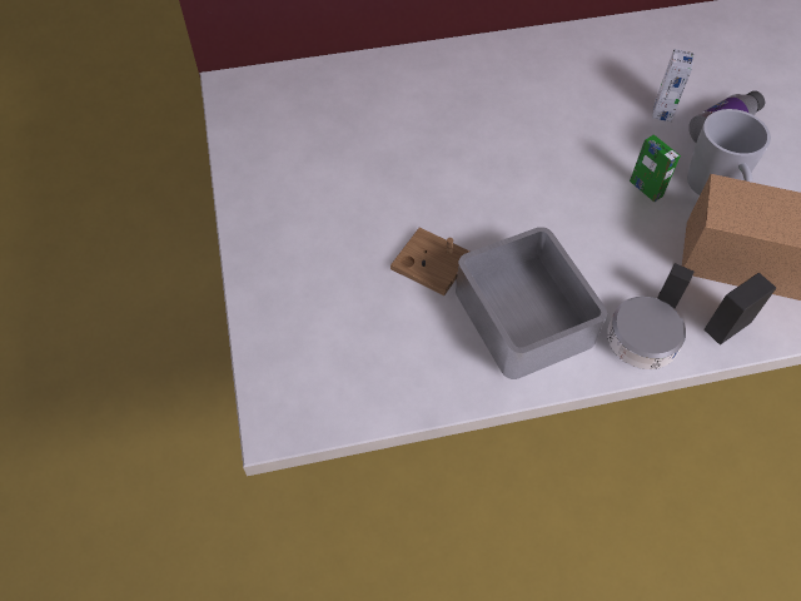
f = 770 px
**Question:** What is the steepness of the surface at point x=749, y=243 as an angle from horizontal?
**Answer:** 89 deg

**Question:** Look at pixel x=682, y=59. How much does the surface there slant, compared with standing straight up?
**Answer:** 90 deg

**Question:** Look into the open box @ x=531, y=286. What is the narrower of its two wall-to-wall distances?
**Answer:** 11.2 cm

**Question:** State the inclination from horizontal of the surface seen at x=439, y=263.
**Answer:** 0 deg

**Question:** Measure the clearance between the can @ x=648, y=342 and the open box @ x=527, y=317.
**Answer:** 1.3 cm

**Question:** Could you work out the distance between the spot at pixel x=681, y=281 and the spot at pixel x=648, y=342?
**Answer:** 8.4 cm

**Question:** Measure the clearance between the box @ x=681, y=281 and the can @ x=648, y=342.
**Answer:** 1.3 cm

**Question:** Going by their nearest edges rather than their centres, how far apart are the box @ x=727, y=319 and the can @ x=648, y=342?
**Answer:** 3.6 cm

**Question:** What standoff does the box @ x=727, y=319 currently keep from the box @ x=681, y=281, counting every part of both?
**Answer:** 4.1 cm

